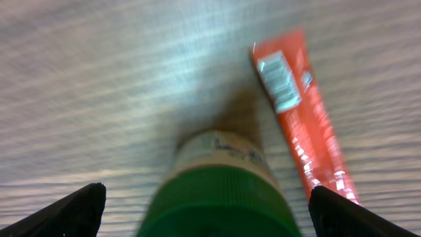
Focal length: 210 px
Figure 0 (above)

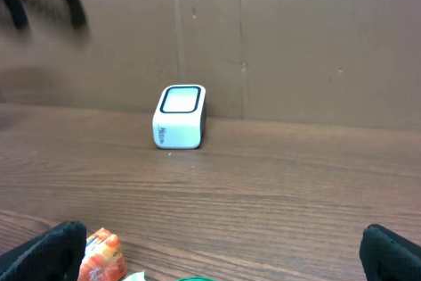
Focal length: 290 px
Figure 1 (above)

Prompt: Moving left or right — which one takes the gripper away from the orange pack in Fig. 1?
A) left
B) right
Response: B)

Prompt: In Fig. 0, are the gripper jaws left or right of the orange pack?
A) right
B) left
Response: B)

